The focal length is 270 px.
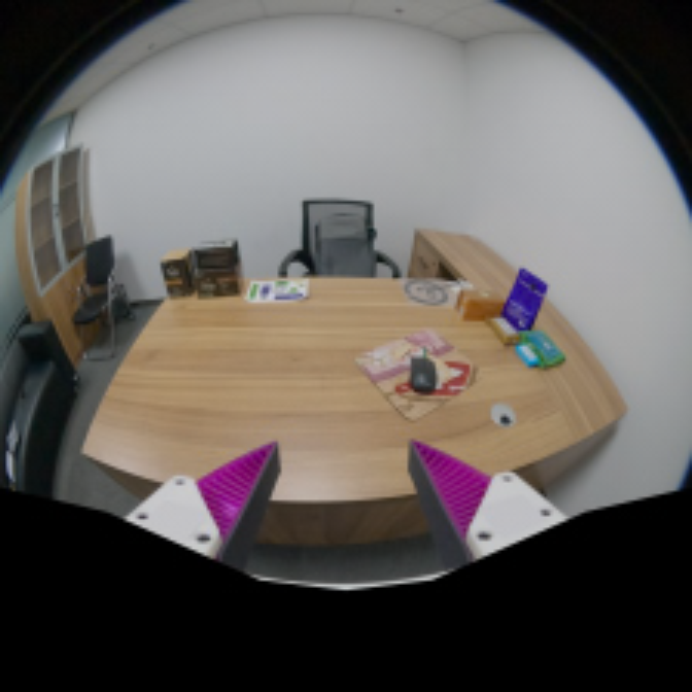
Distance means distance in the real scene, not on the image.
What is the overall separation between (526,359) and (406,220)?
1544 millimetres

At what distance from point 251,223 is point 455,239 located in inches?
55.63

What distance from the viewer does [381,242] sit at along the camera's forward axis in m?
1.95

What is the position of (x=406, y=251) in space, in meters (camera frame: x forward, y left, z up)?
(2.010, -0.471, 0.732)

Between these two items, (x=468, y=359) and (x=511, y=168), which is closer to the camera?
(x=468, y=359)

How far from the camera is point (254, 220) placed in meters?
1.74

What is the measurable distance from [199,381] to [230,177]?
1.66 meters

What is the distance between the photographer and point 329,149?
1.48 m

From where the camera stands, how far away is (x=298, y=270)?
2.06 meters

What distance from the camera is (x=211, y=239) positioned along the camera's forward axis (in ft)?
5.81

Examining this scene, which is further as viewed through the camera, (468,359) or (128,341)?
(128,341)

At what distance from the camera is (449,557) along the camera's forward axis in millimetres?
70

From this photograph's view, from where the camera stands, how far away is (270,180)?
1571 mm

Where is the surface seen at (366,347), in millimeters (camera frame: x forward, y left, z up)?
(661, -48, -7)

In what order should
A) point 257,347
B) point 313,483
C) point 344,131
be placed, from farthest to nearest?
point 344,131
point 257,347
point 313,483

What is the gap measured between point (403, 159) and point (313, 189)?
67.8cm

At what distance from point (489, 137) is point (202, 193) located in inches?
80.84

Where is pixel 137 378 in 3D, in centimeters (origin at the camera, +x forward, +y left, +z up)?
(50.9, 51.1, -8.2)

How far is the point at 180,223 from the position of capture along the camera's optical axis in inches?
64.42

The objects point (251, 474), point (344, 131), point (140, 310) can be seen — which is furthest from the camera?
point (140, 310)

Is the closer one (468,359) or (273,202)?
(468,359)

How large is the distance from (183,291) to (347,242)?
0.93 m

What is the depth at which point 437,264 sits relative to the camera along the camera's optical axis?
1323 millimetres
